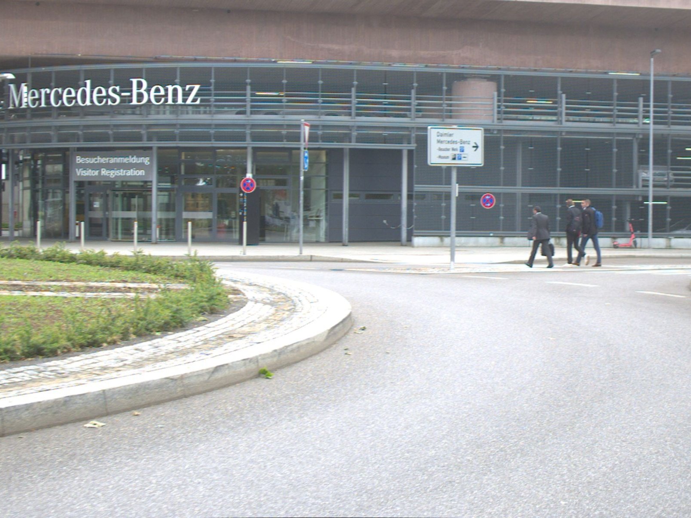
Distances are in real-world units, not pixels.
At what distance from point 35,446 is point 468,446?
8.90 feet

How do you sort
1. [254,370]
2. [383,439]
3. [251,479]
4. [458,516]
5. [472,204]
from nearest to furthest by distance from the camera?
[458,516]
[251,479]
[383,439]
[254,370]
[472,204]

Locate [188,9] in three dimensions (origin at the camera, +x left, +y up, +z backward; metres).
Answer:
(6.66, 10.53, -62.79)

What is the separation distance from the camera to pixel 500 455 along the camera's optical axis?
361 inches

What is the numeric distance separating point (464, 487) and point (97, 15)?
5613 cm

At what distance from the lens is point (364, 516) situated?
7.28 meters

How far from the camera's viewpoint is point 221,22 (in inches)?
2484

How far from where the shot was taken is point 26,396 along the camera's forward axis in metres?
10.3

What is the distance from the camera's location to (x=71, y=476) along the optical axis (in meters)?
8.03

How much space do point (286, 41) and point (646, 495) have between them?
5680 cm

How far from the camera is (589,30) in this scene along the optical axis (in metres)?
66.9

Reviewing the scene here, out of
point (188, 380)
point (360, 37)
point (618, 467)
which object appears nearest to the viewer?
point (618, 467)

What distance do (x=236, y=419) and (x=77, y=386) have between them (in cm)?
140

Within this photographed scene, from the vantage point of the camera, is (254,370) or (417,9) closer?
(254,370)

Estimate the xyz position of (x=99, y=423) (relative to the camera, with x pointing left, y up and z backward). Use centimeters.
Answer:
(159, -106, -959)

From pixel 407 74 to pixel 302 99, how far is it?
549cm

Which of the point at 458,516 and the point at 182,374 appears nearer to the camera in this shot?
the point at 458,516

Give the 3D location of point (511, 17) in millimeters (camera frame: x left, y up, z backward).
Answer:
(-7366, 10658, -65873)

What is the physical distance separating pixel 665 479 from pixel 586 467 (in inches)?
20.3

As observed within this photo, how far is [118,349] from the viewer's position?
1280cm

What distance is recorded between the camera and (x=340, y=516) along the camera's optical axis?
23.9ft

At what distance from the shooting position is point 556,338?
16848 millimetres

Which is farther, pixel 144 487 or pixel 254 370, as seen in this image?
pixel 254 370
